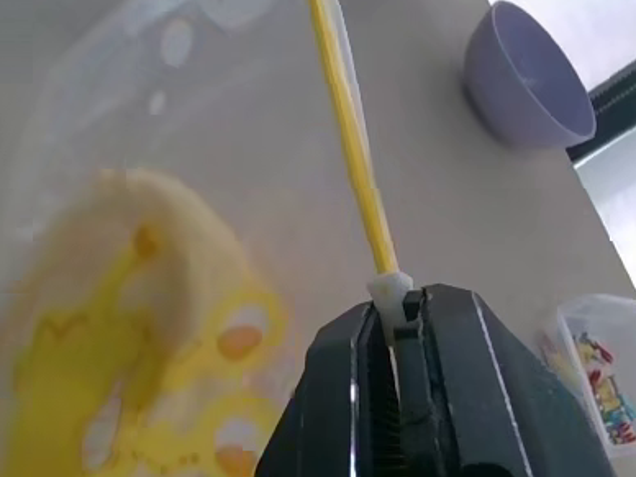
The spot at pixel [492, 86] lies at a distance from the snack seen at [125, 364] of about 41.6 centimetres.
In the comparison between the snack seen at [125, 364] and the spot at pixel [536, 43], the closer to the camera is the snack seen at [125, 364].
In this image, the depth of the spot at pixel [571, 215] is roughly 63.7 centimetres.
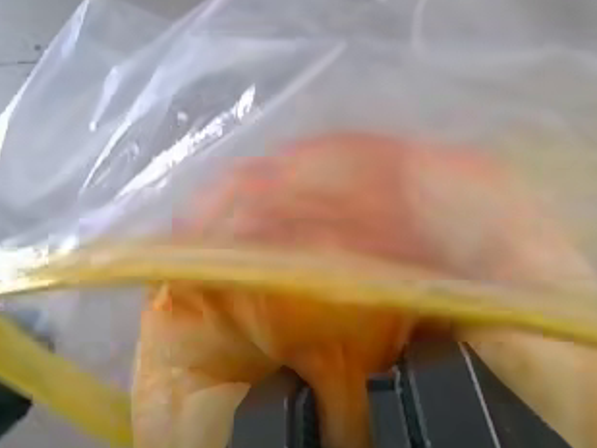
The spot at pixel [188, 348] lies at a distance from the orange snack seen at [354, 236] of about 2.6 centimetres.
In this image, the depth of the spot at pixel [157, 309] is roughly 10.6 centimetres.
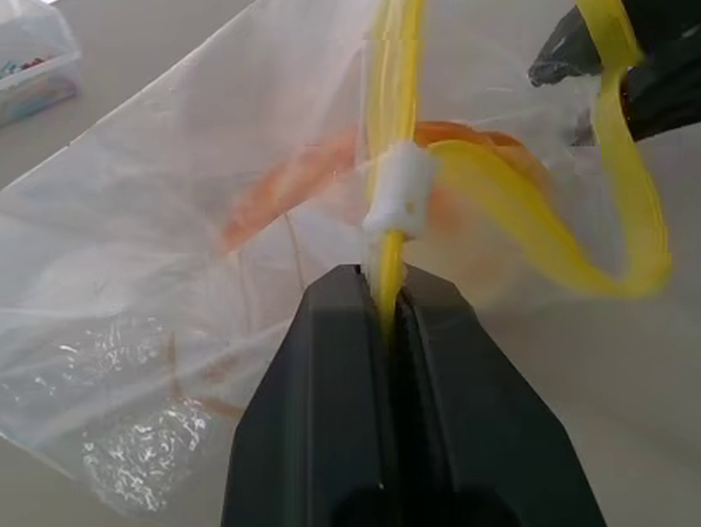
The spot at pixel [470, 369] lies at a distance from the spot at pixel [2, 10] of about 49.9 centimetres.
In this image, the depth of the spot at pixel [30, 75] is roughly 39.5 centimetres.
